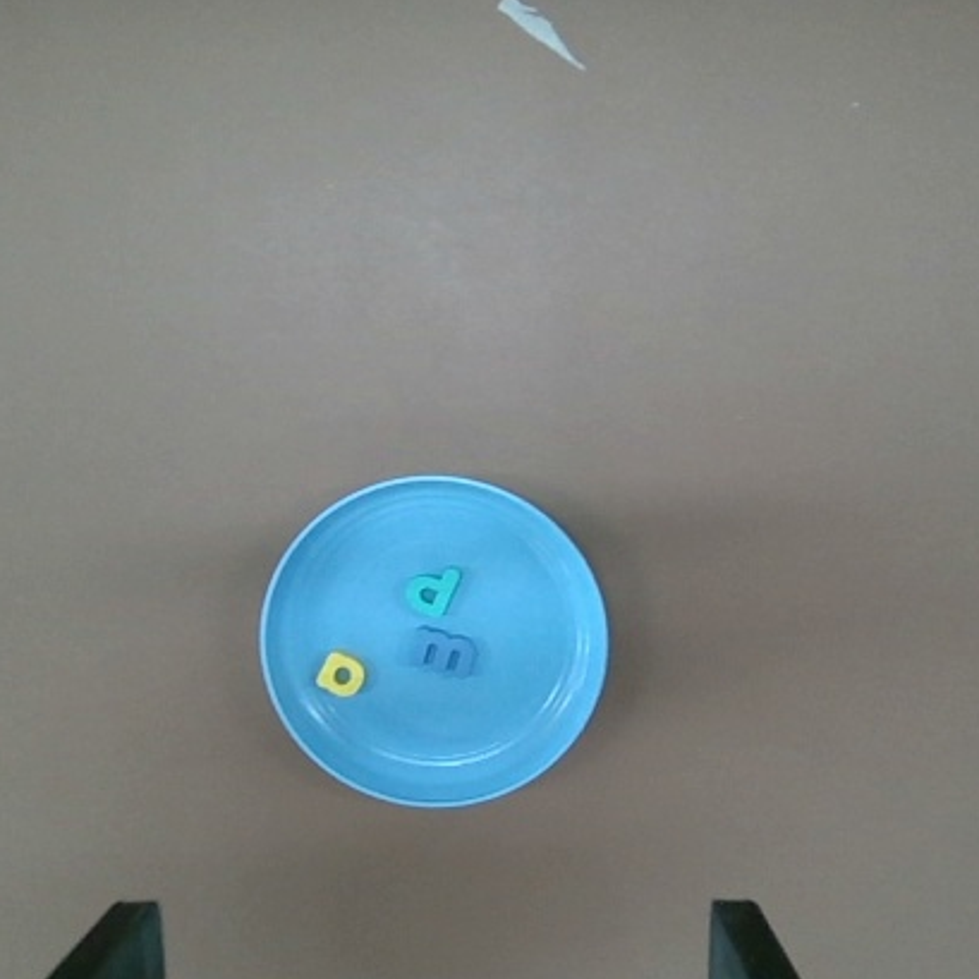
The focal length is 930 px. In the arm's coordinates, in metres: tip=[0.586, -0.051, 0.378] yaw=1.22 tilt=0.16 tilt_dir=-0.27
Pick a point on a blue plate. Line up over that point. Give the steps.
Blue plate: pixel (542, 563)
Spot straight below the gripper: (470, 517)
Gap right in the image ~ 0.040 m
Gap up in the image ~ -0.029 m
Image right, in the arm's axes = (cos(yaw), sin(yaw)) = (cos(1.22), sin(1.22)) = (0.344, 0.939)
Image up, in the arm's axes = (-sin(yaw), cos(yaw)) = (-0.939, 0.344)
Move = gap right * image right + gap up * image up = 0.040 * (0.344, 0.939) + (-0.029) * (-0.939, 0.344) = (0.041, 0.028) m
Goal = tip + move = (0.586, -0.051) + (0.041, 0.028) = (0.627, -0.023) m
Length of the move = sqrt(0.041**2 + 0.028**2) = 0.050 m
Lined up to begin with (within 0.02 m)? 0.050 >= 0.02, so no
